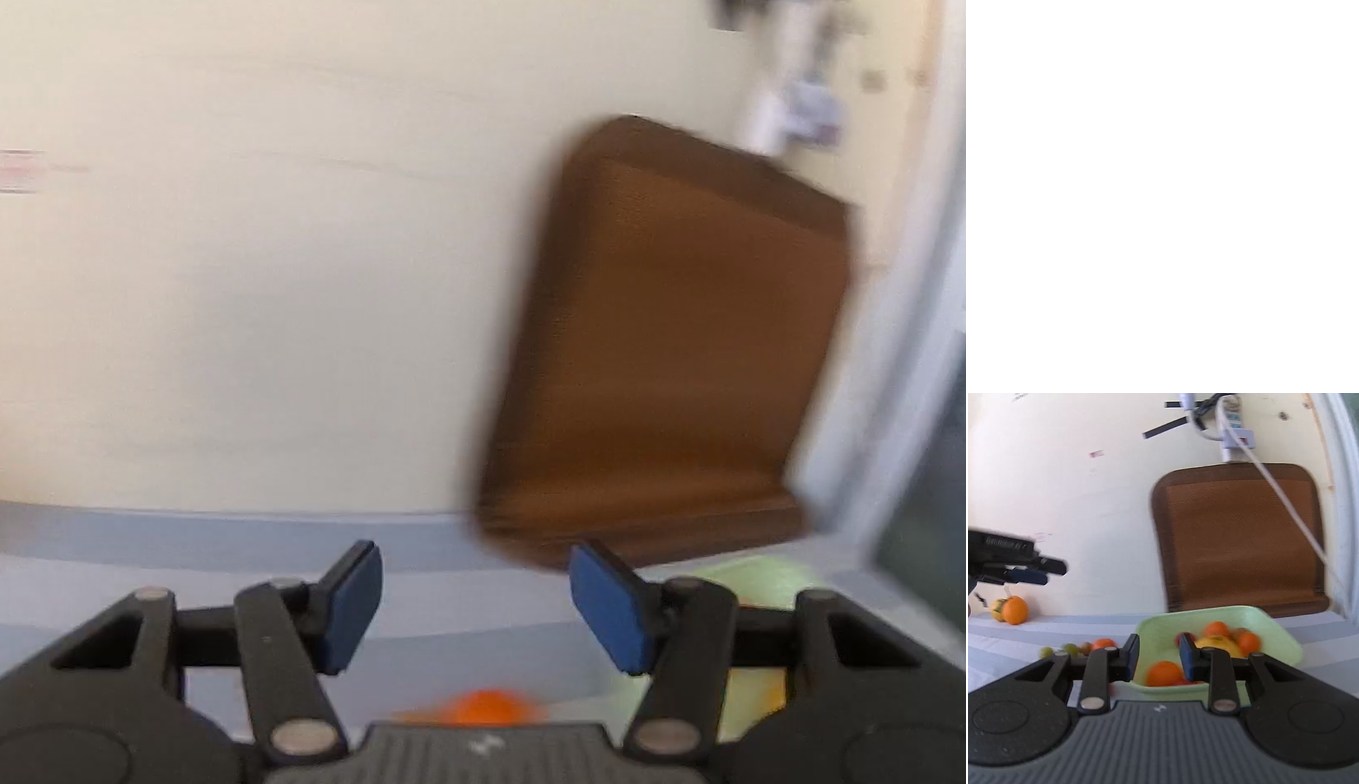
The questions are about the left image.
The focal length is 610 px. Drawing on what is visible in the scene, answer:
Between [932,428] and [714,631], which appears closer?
[714,631]

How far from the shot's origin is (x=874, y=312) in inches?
22.90

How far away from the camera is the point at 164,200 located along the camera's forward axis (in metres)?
0.307

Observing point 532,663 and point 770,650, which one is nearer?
point 770,650

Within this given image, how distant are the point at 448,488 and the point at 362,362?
12.6cm

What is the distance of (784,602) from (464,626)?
0.690 ft

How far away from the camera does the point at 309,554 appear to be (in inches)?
14.87

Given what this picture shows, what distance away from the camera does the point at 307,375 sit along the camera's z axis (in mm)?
386

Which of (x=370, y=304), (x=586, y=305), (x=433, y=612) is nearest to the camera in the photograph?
(x=433, y=612)

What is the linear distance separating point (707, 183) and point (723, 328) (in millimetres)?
126

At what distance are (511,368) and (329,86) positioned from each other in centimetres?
22.2

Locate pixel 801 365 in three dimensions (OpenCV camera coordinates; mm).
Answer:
(310, -28, 543)

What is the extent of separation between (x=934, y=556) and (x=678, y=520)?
327mm

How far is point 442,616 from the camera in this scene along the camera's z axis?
0.348 meters

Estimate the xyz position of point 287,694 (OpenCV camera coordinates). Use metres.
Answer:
(-0.024, 0.038, 0.067)

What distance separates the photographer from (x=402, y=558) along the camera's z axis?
39.5cm

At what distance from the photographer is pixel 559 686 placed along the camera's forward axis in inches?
12.04

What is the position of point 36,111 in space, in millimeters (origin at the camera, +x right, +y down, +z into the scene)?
(-253, -162, 252)

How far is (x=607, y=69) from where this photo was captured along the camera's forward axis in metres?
0.367

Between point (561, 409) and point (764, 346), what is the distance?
0.208 meters

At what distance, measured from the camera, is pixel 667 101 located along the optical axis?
392 mm

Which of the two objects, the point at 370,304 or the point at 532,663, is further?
the point at 370,304

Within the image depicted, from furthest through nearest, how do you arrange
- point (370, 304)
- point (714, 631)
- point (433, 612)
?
point (370, 304)
point (433, 612)
point (714, 631)
